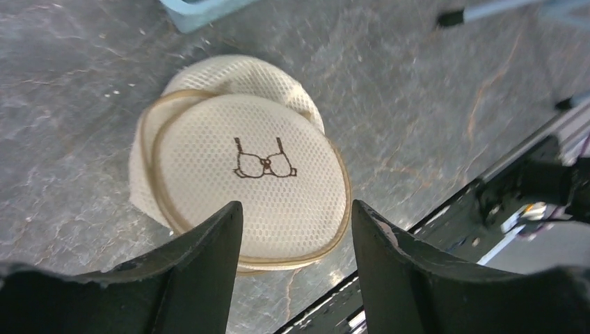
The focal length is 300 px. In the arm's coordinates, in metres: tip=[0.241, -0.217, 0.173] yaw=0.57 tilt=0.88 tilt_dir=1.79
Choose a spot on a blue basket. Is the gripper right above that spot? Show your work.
Blue basket: at (193, 14)
Going straight down, the gripper lands at: (254, 185)
Gap right in the picture ~ -0.041 m
Gap up in the picture ~ 0.114 m
Picture right, in the arm's axes = (cos(yaw), sin(yaw)) = (cos(0.57), sin(0.57)) = (0.842, 0.540)
Picture up, in the arm's axes = (-sin(yaw), cos(yaw)) = (-0.540, 0.842)
Move = gap right * picture right + gap up * picture up = -0.041 * (0.842, 0.540) + 0.114 * (-0.540, 0.842) = (-0.096, 0.074) m
New position = tip + move = (0.241, -0.217) + (-0.096, 0.074) = (0.145, -0.143) m
Distance to move = sqrt((-0.096)**2 + 0.074**2) = 0.121 m
Lined up (within 0.02 m)? 0.121 >= 0.02, so no
